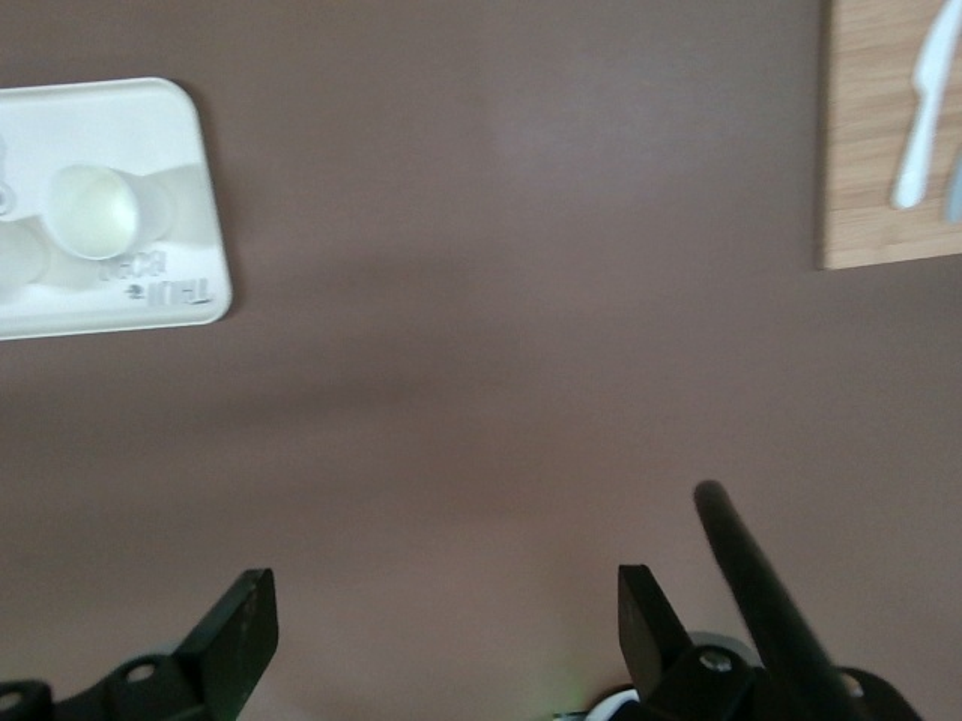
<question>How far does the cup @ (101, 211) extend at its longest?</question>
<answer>4.8 inches</answer>
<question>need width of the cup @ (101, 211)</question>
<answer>3.2 inches</answer>
